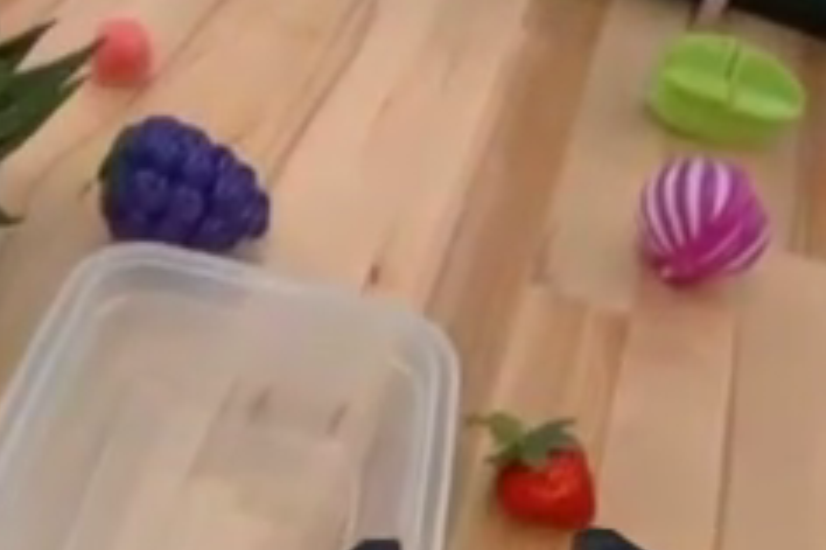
Would the tupperware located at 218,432 get closer to the centre if the camera's view shifted right?
no
Which side of the pink ball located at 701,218, left or right in the camera view, faces away from the tupperware?
right
Which side of the pink ball, left or right, should a spoon go if it must sit between the pink ball and the strawberry located at 547,492 in the picture?
left
